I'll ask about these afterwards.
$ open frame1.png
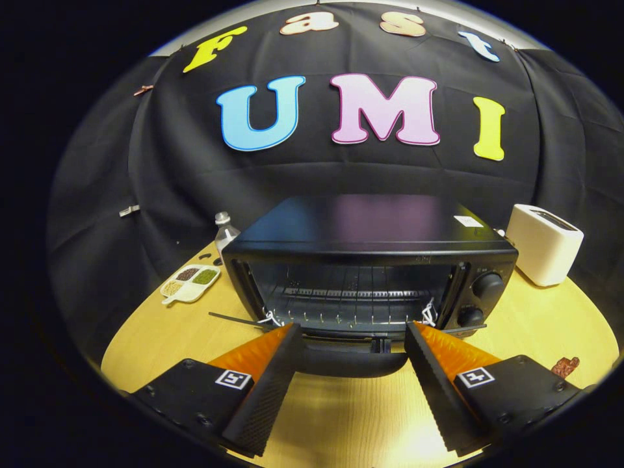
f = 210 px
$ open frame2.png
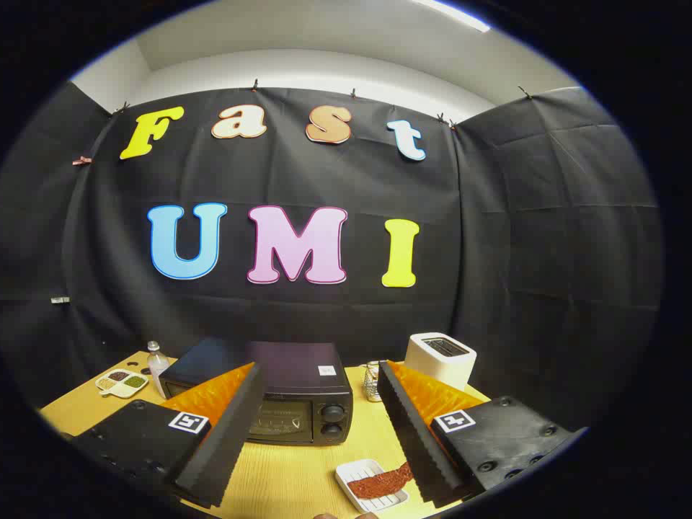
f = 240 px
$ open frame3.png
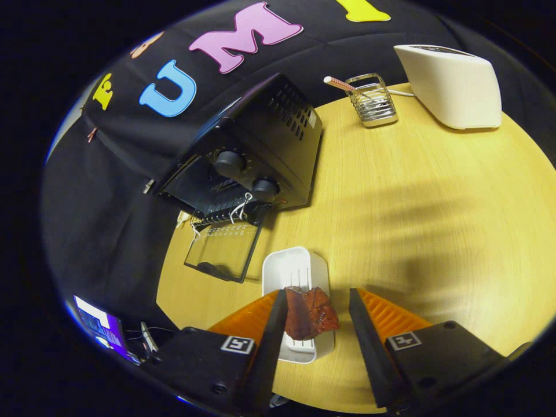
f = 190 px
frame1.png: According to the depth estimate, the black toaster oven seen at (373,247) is 19.2 cm from the camera.
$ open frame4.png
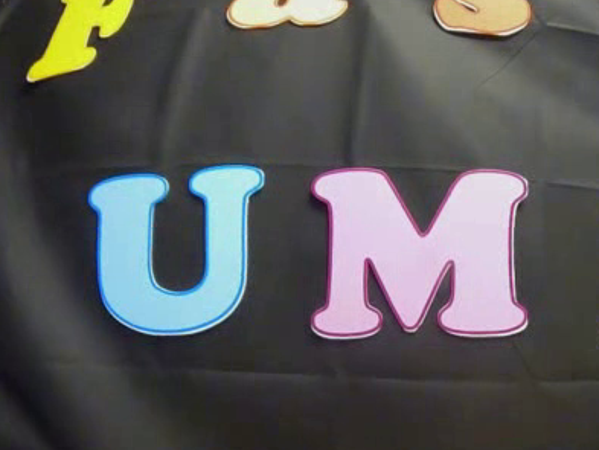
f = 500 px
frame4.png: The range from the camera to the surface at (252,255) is 84.1 cm.
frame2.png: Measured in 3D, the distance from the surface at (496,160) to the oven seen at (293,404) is 130.3 cm.
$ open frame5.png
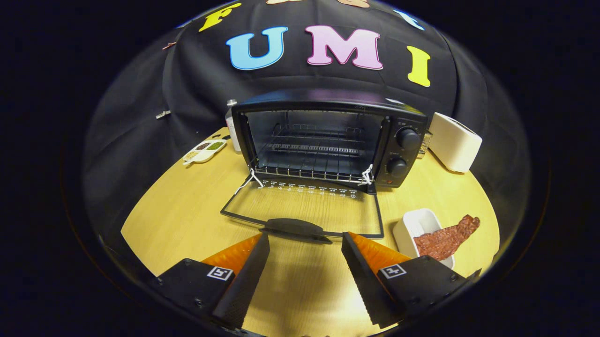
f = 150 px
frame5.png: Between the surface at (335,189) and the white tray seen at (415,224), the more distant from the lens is the surface at (335,189).
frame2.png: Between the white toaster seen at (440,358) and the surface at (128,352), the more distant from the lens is the surface at (128,352).
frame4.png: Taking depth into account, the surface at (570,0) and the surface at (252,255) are 88.1 cm apart.
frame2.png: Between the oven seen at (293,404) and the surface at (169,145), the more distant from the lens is the surface at (169,145).
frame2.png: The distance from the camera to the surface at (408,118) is 100.8 cm.
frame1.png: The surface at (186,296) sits 42.7 cm from the camera.
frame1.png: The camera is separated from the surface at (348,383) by 20.7 cm.
